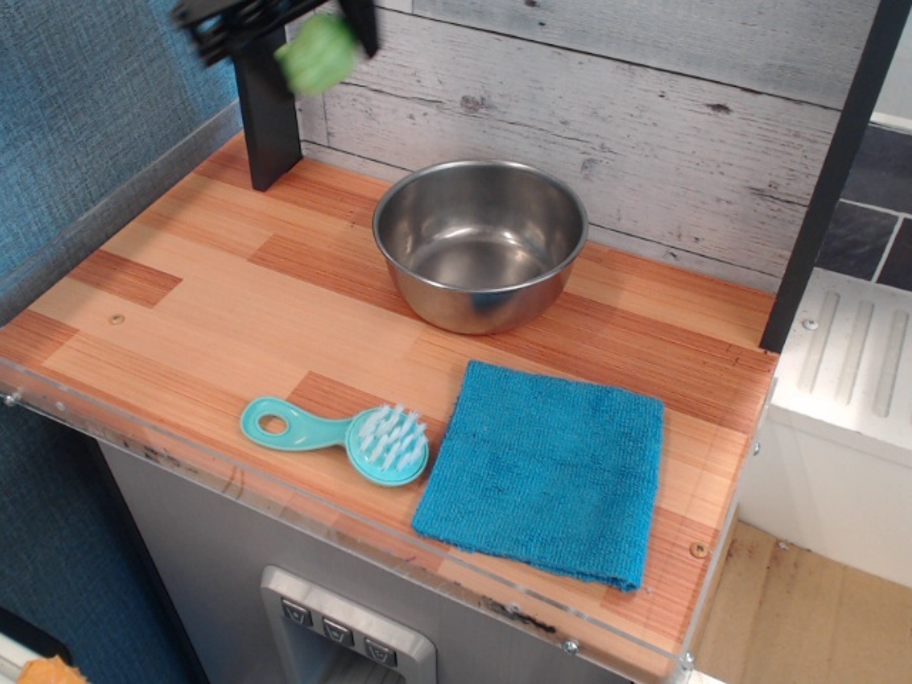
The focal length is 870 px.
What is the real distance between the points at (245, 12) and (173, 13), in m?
0.032
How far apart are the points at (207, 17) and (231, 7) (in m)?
0.011
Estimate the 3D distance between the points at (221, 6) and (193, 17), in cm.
1.3
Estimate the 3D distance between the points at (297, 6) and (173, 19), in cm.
5.4
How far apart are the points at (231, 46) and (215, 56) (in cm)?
0.8
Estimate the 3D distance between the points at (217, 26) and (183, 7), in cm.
2.0
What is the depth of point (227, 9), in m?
0.363
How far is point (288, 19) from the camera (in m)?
0.388
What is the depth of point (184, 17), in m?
0.365
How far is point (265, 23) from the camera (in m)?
0.384
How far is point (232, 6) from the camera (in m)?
0.363
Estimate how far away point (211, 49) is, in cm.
38.2
